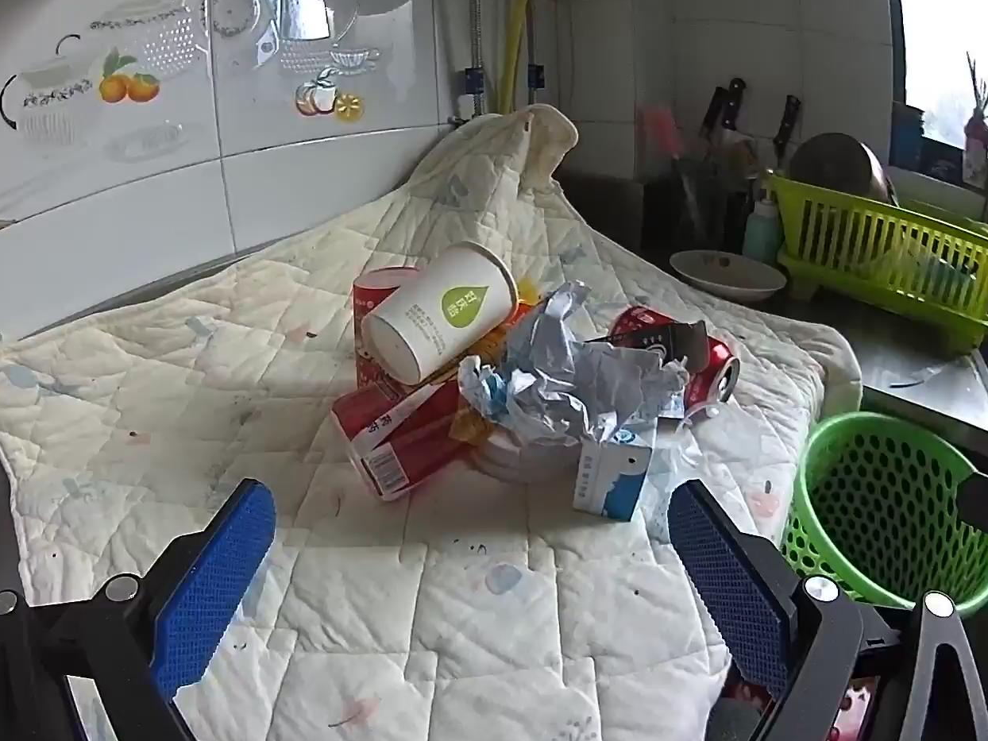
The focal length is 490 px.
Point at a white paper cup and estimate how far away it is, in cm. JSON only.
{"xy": [441, 310], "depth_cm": 29.1}
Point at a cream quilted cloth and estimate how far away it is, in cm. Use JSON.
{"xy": [389, 628], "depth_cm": 22.7}
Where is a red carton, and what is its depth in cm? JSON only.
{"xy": [397, 445], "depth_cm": 29.0}
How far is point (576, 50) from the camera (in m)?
0.776
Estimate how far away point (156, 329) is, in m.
0.396
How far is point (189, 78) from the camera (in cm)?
37.9
